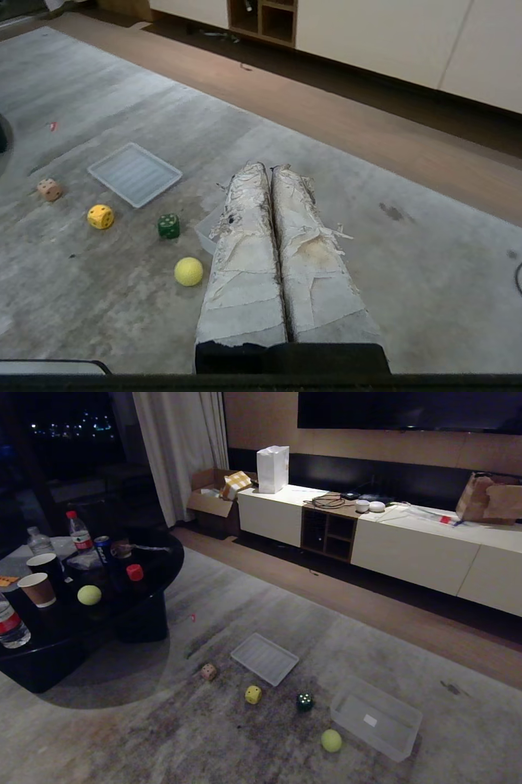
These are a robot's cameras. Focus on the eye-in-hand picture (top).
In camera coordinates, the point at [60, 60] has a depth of 168.7 centimetres.
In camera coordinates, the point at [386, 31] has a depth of 122.2 centimetres.
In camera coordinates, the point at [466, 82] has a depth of 117.2 centimetres.
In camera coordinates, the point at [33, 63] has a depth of 166.8 centimetres.
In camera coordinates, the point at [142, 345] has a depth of 71.7 centimetres.
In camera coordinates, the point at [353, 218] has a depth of 96.7 centimetres.
